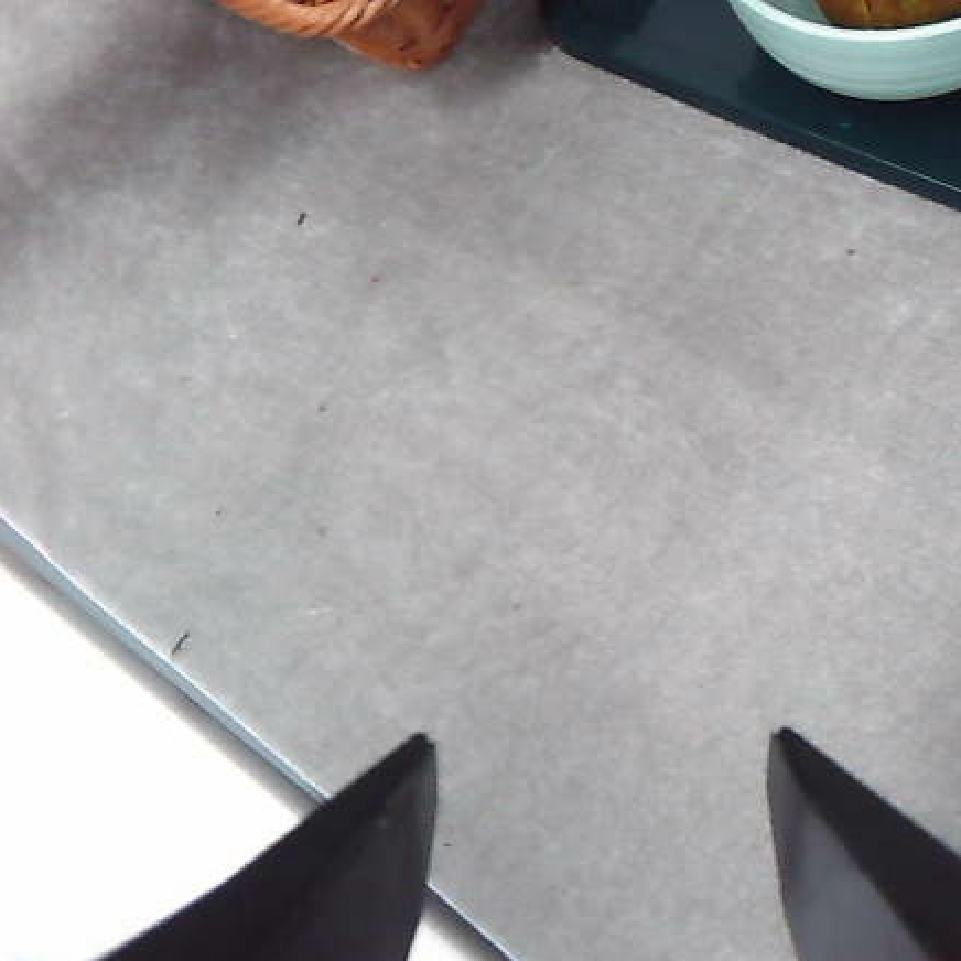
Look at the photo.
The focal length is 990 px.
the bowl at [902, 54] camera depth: 25.8 centimeters.
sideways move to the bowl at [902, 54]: Right 7.8 centimeters.
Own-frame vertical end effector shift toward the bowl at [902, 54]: Up.
